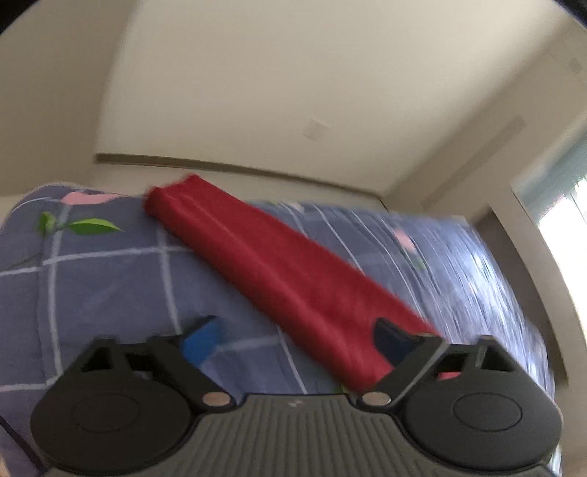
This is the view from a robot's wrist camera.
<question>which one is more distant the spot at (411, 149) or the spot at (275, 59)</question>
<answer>The spot at (411, 149)</answer>
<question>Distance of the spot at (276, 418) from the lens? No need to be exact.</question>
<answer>5 centimeters</answer>
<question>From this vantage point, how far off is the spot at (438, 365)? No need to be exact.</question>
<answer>8 centimeters</answer>
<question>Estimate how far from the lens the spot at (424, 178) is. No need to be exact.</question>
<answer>172 centimeters</answer>
